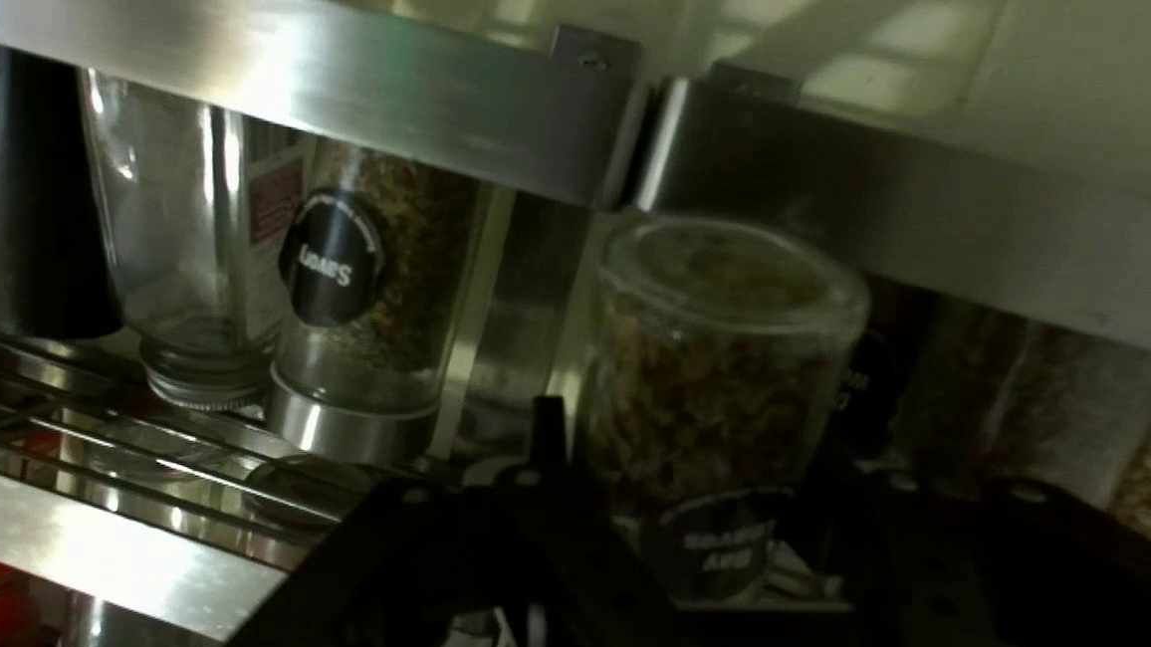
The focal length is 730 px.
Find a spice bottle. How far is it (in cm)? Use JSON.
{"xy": [714, 399], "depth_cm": 12.0}
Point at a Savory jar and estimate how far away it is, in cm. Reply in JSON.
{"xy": [373, 280], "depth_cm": 16.1}
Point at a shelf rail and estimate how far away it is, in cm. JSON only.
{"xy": [444, 100], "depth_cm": 13.7}
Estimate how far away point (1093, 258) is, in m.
0.13
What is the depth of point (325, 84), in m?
0.14
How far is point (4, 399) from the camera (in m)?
0.23
